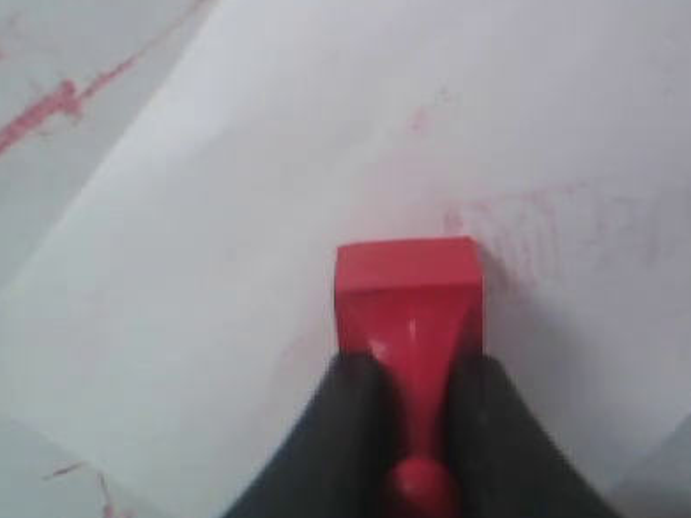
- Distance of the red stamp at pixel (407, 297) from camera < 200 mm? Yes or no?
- yes
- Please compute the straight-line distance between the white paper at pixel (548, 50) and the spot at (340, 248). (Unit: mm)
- around 43 mm
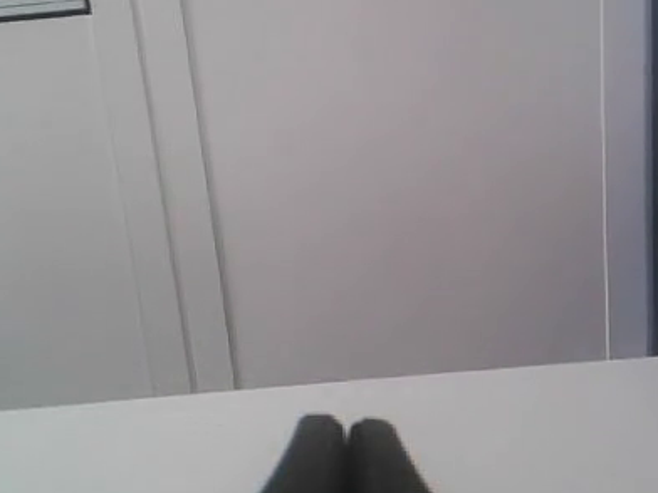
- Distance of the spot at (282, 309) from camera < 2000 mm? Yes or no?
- yes
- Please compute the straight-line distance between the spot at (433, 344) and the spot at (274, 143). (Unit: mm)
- around 333 mm
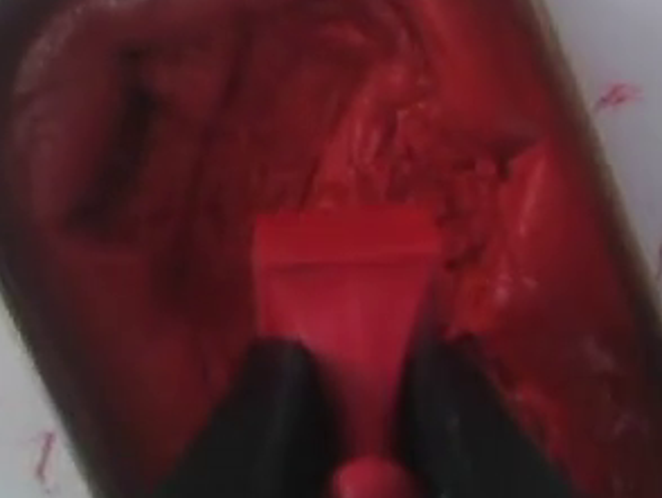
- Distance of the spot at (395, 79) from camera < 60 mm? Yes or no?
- no
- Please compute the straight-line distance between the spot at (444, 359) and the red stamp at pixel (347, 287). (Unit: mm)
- around 12 mm
